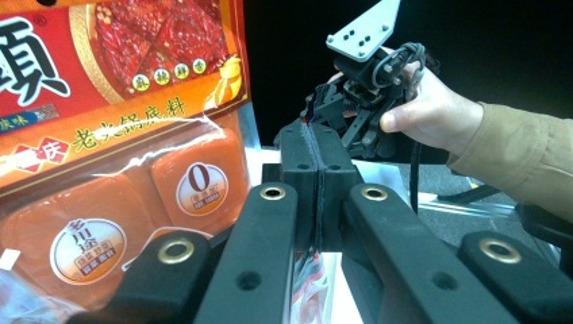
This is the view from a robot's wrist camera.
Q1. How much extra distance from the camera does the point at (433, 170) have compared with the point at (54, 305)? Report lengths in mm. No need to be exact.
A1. Approx. 1338 millimetres

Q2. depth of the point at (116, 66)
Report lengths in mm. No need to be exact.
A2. Approx. 147 millimetres

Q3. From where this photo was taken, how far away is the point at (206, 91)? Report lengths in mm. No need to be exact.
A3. Approx. 178 millimetres

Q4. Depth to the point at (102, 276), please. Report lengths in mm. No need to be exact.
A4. Approx. 160 millimetres

